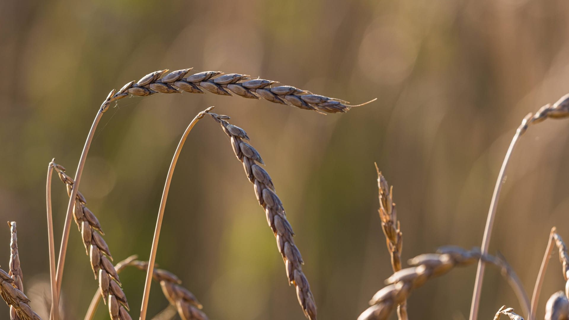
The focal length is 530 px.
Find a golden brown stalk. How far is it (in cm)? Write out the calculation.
Location: (271, 213)
Endpoints: (227, 116), (316, 318)
Span in pixels = sqrt((316 - 227)^2 + (318 - 116)^2) = 221 px
True span: about 9.6 cm
Depth = focal length * true span / span in pixels = 530 * 9.6 / 221 = 23.0 cm
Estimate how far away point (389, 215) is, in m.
0.30
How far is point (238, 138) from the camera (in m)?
0.25
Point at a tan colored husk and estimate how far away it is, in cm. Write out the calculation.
Location: (226, 88)
Endpoints: (113, 93), (351, 106)
Span in pixels = sqrt((351 - 113)^2 + (106 - 93)^2) = 238 px
True span: about 11.3 cm
Depth = focal length * true span / span in pixels = 530 * 11.3 / 238 = 25.2 cm
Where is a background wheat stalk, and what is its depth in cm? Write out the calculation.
Location: (97, 252)
Endpoints: (54, 163), (124, 319)
Span in pixels = sqrt((124 - 54)^2 + (319 - 163)^2) = 171 px
True span: about 8.5 cm
Depth = focal length * true span / span in pixels = 530 * 8.5 / 171 = 26.3 cm
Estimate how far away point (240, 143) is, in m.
0.24
